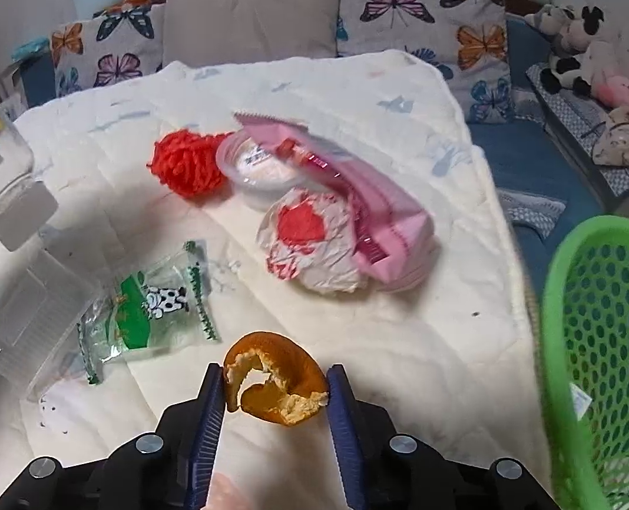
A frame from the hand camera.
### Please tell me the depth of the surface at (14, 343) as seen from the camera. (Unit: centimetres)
14.0

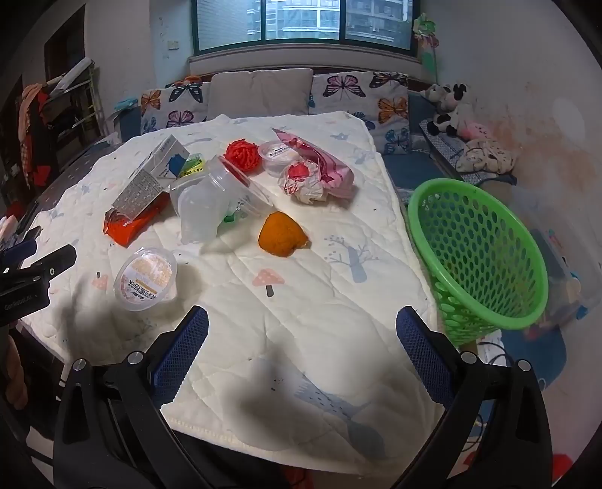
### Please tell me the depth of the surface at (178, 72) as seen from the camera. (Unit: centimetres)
135.0

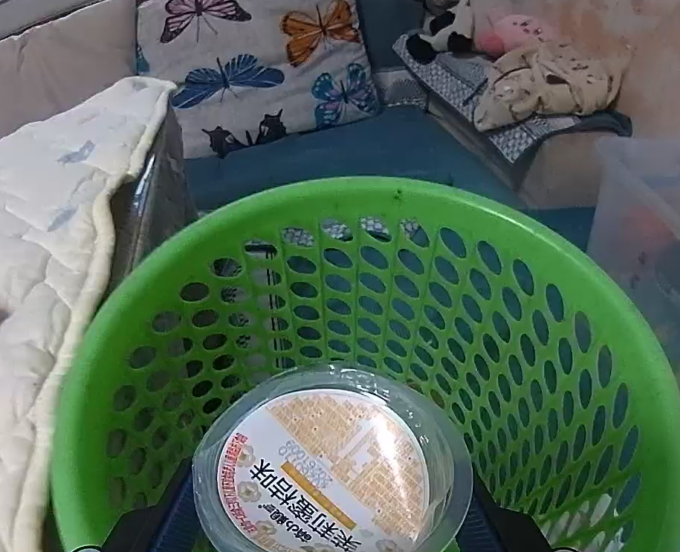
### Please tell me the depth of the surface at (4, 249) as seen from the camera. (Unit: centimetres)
25.7

